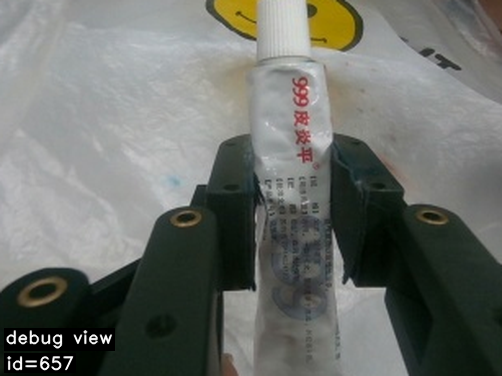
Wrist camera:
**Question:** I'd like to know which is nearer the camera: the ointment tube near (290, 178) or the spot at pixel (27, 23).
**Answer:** the ointment tube near (290, 178)

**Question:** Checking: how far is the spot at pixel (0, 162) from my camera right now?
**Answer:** 22.9 centimetres

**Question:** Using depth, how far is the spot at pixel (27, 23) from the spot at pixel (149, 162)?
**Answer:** 19.5 centimetres

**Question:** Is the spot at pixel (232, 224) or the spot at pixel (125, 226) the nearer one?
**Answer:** the spot at pixel (232, 224)

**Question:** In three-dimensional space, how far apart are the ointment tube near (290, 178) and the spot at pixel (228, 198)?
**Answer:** 2.0 centimetres

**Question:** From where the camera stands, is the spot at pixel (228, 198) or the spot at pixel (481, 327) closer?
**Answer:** the spot at pixel (481, 327)

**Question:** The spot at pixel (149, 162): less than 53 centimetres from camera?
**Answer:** yep

